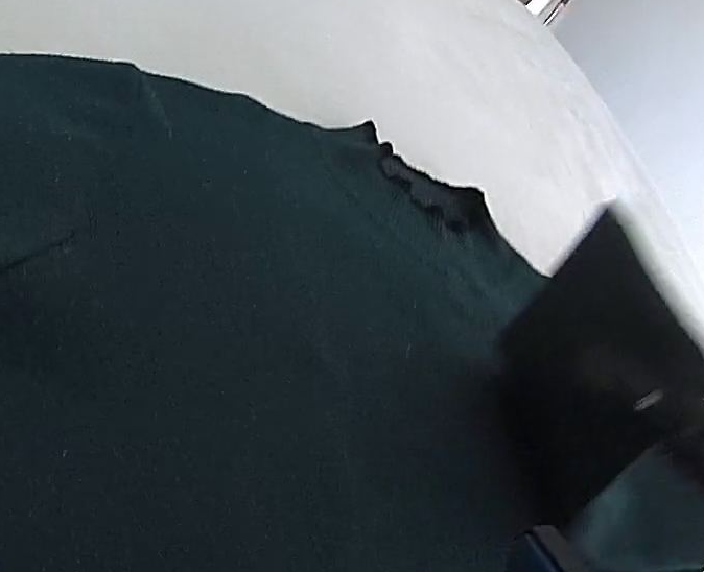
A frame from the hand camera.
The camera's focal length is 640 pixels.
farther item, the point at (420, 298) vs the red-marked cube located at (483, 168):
no red-marked cube visible
the dark green sweater located at (145, 355) depth (from camera):
8.7 inches
